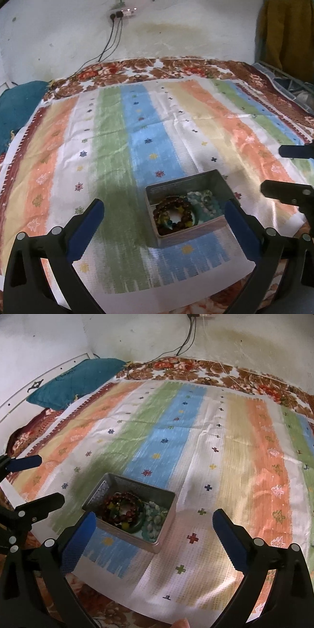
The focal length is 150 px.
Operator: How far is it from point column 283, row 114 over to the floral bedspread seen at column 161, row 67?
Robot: 80.2 cm
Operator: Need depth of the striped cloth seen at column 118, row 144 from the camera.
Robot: 40.6 cm
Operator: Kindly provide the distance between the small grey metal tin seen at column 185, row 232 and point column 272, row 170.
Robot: 32.9 cm
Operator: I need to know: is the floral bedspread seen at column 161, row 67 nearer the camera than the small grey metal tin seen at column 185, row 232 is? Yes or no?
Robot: no
